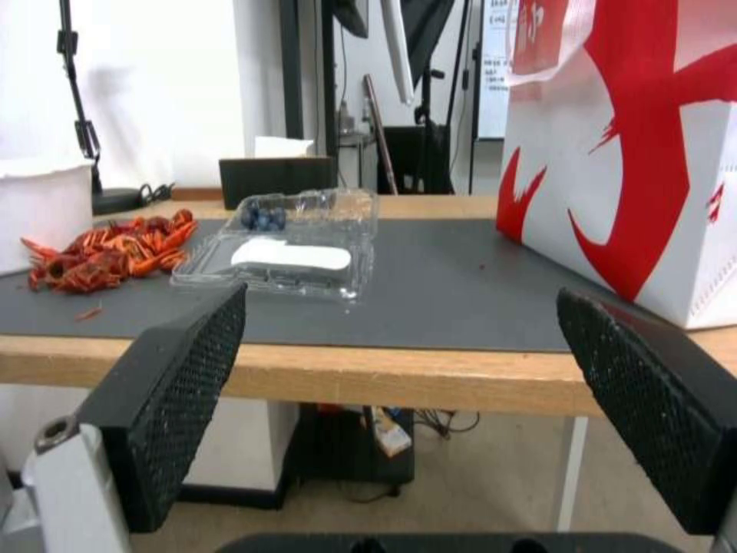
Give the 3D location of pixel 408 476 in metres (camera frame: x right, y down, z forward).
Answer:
(0.118, 0.469, 1.193)

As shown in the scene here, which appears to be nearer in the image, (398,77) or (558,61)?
(558,61)

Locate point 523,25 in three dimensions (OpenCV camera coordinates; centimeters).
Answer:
(16.9, -21.3, 40.6)

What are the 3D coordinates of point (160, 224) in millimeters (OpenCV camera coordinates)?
(-297, -61, 518)

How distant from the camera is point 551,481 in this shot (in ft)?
4.093

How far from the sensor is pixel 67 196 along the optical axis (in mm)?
477

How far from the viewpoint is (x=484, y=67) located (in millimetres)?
2417

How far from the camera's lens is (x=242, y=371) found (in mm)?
275

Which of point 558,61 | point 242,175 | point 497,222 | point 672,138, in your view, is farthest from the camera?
point 242,175

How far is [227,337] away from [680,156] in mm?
340

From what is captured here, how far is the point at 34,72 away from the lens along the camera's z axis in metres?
0.894

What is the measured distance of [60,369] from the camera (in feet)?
0.966

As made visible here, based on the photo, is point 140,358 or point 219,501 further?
point 219,501

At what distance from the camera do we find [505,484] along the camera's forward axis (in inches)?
48.98

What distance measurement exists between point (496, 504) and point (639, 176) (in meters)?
1.066

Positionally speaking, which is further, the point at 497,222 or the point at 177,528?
the point at 177,528

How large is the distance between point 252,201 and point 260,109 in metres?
0.539

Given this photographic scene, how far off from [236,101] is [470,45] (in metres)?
2.048

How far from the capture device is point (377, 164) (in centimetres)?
282.8

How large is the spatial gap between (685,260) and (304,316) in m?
0.310

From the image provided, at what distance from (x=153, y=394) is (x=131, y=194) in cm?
87.7

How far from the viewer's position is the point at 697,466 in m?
0.069

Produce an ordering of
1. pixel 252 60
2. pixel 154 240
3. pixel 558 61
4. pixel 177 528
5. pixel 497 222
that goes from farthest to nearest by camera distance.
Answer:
pixel 177 528
pixel 252 60
pixel 497 222
pixel 154 240
pixel 558 61
